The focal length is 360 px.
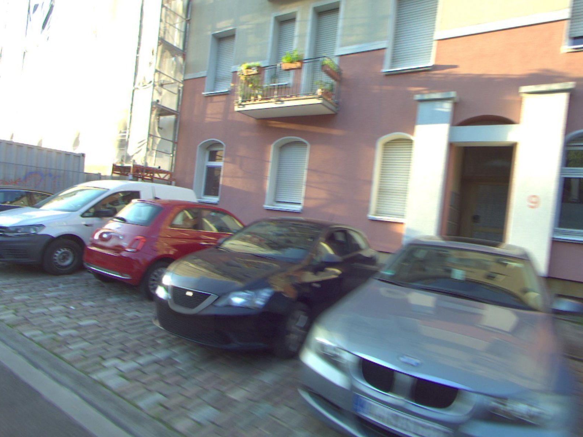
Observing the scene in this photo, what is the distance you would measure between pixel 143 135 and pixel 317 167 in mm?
7380

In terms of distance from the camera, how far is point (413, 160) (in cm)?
806

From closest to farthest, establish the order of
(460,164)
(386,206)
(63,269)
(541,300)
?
(541,300) → (63,269) → (386,206) → (460,164)

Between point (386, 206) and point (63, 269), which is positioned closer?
point (63, 269)

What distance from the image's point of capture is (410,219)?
8016 millimetres

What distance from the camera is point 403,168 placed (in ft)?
28.9

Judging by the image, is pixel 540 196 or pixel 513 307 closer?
pixel 513 307

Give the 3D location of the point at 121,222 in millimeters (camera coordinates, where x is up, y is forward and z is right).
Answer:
(-67, 5805, -2673)

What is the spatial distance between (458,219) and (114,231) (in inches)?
327

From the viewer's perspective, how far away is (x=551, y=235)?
21.6ft

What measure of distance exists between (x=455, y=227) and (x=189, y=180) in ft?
28.7

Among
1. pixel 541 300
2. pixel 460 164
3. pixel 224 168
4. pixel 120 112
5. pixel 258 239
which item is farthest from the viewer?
pixel 120 112

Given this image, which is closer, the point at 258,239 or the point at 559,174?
the point at 258,239

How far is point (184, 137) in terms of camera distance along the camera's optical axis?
13.0 metres

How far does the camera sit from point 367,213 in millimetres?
8898

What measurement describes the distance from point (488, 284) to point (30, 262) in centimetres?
684

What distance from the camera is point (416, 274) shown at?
4.58 m

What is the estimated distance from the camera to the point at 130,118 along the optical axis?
12395 mm

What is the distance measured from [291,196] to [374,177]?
9.00 ft

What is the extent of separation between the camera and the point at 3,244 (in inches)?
237

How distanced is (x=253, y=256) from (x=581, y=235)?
21.5 ft

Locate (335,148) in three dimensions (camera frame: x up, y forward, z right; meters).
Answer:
(1.79, 9.54, 1.16)

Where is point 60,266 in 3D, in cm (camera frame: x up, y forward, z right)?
(-80, 646, -403)
